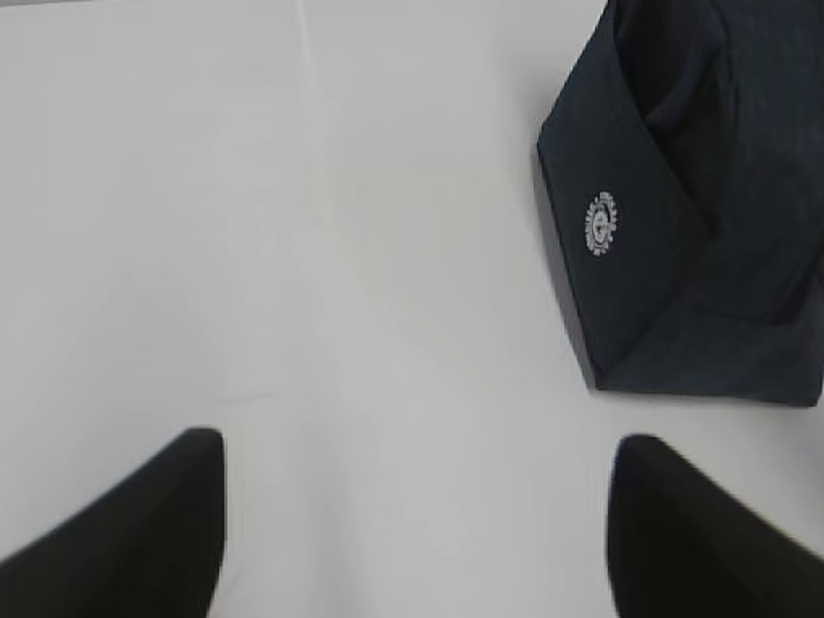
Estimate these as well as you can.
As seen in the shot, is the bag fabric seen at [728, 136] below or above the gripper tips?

Above

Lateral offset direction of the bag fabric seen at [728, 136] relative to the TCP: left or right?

Right

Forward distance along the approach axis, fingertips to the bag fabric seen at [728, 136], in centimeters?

22.4 centimeters

